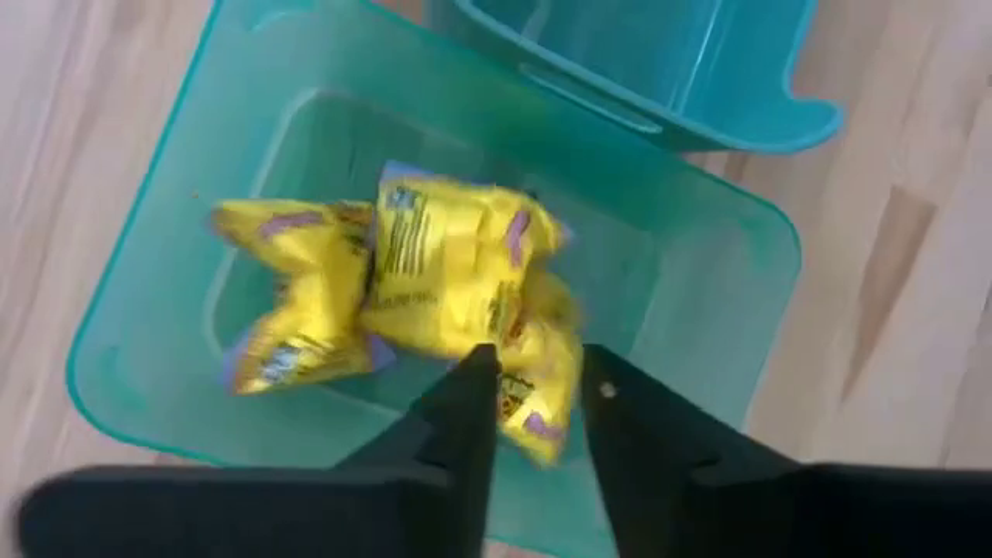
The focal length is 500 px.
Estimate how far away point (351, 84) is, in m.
0.188
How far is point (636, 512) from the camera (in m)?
0.075
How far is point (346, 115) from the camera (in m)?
0.191
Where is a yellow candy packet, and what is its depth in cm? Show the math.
Pixel: (304, 347)
Opposite edges: (292, 202), (292, 385)
Span in the image = 385 - 202 = 183 px
Physical span ≈ 5.4 cm
Distance = focal length * physical span / span in the image = 500 * 5.4 / 183 = 14.8 cm
